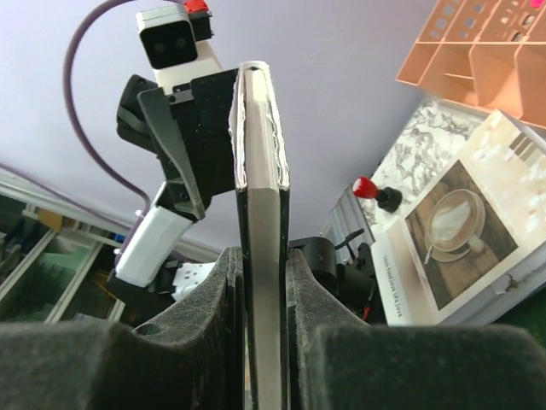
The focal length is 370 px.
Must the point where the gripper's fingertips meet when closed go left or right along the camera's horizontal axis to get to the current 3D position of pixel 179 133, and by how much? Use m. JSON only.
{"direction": "left", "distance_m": 0.072}

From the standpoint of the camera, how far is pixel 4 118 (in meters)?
0.736

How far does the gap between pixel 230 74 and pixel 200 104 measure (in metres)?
0.036

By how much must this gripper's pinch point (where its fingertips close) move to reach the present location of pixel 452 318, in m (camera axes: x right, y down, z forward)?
(0.163, 0.082, 0.176)

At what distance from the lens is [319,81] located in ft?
2.329

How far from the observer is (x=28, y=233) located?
268.6cm

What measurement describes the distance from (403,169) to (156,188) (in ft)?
1.677

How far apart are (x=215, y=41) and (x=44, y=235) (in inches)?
100.57

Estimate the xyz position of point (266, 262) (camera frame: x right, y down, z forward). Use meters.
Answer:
(-0.002, 0.018, 0.117)

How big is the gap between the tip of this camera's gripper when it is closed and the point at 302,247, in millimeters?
420

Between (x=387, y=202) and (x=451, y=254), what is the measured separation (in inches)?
11.02

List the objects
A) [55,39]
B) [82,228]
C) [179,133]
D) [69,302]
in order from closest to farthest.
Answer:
[179,133], [55,39], [69,302], [82,228]

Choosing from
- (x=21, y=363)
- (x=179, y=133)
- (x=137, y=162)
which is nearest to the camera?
(x=21, y=363)

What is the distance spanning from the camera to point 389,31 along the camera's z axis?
0.661 m

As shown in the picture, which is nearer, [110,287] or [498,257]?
[498,257]

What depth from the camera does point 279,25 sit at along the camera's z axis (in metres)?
0.659

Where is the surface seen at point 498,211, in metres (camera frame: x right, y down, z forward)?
(0.197, 0.006, 0.316)

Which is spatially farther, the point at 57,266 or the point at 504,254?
the point at 57,266

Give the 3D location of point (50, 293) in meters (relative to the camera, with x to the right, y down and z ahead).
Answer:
(-1.405, 0.559, 2.350)

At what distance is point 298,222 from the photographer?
0.880 meters

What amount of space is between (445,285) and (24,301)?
2583mm

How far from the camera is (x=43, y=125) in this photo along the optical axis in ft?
2.432

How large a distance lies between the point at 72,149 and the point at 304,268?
2.588 feet

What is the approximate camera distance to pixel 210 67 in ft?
1.079

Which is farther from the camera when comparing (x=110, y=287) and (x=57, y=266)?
(x=57, y=266)

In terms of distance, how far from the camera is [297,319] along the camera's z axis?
3.02 inches

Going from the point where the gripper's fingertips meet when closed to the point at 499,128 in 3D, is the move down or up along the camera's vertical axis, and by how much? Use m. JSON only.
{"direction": "up", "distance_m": 0.093}
